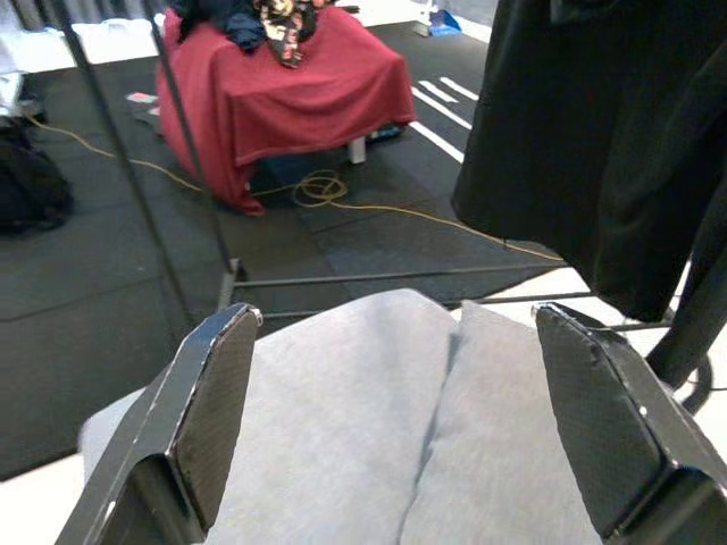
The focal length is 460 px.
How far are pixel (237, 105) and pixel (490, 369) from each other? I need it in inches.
The distance is about 39.7 in.
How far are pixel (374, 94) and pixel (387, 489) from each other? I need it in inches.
The distance is about 41.1 in.
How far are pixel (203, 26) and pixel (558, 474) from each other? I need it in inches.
The distance is about 57.1 in.
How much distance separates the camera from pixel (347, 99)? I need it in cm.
Close to 126.0 cm.
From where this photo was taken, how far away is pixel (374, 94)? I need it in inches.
I'd say 49.8 in.
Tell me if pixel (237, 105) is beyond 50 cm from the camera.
Yes
